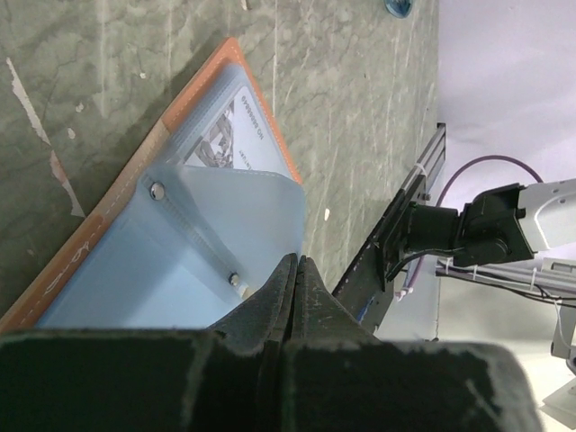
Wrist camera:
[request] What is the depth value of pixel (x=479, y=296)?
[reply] 1031 mm.
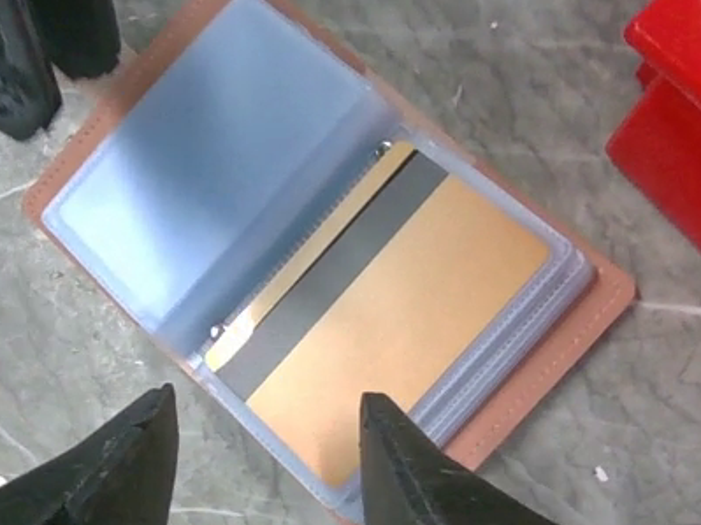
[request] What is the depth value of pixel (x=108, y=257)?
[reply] 219 mm.
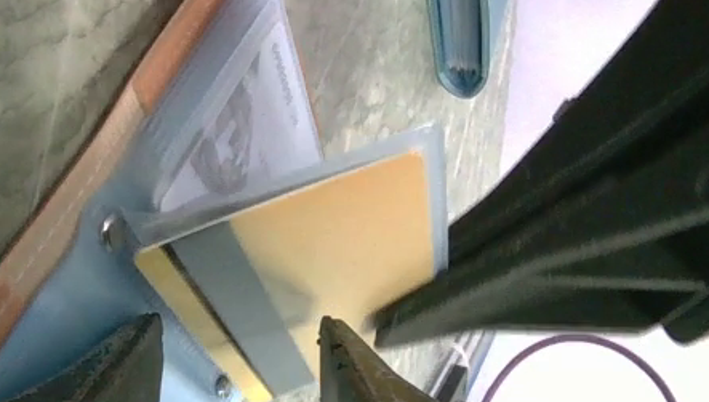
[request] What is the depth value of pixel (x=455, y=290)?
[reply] 160 mm.
